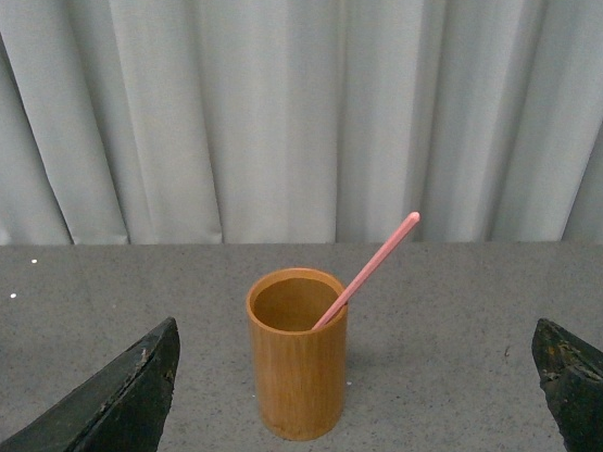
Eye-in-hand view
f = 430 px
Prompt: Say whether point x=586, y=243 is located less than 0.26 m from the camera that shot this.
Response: No.

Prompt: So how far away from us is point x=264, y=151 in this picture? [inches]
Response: About 23.4 in.

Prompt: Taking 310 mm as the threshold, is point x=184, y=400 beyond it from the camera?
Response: Yes.

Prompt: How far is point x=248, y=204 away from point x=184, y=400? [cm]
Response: About 30.7 cm.

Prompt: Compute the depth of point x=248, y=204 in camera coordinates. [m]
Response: About 0.647 m.

